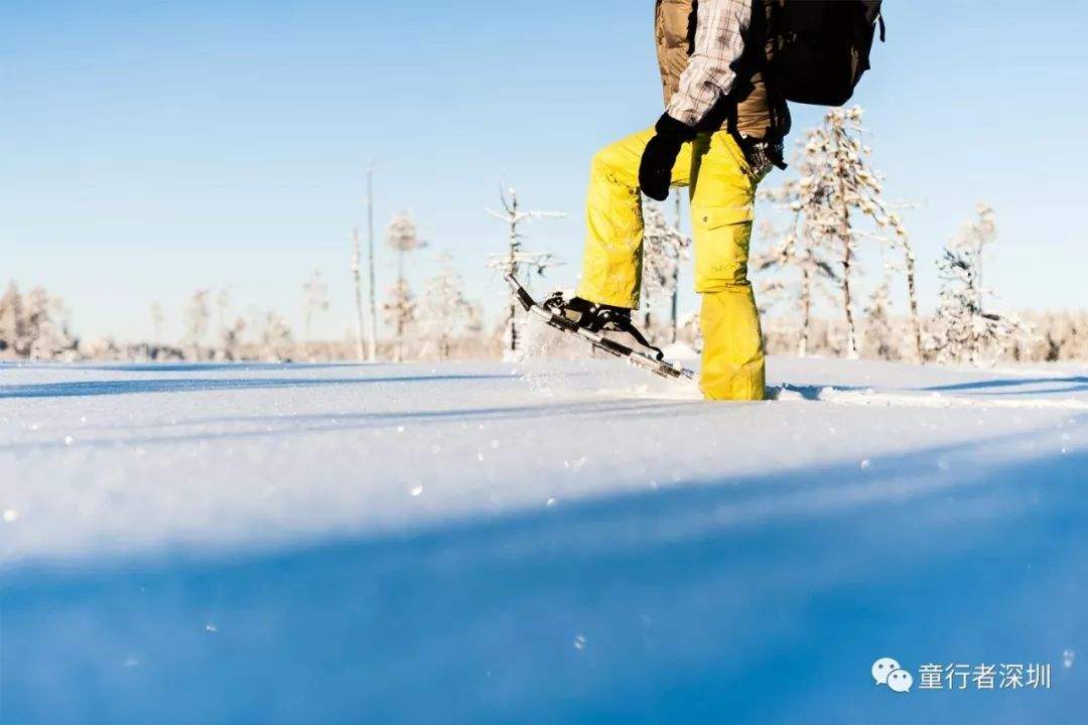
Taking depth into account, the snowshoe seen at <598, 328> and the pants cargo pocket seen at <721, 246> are 0.4 meters apart.
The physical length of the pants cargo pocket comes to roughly 0.2 meters.
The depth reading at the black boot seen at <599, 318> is 3.2 meters.
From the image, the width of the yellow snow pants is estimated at 0.5 meters.
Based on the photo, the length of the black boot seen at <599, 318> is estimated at 0.4 meters.
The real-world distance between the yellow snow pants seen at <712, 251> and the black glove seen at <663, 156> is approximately 0.3 meters.
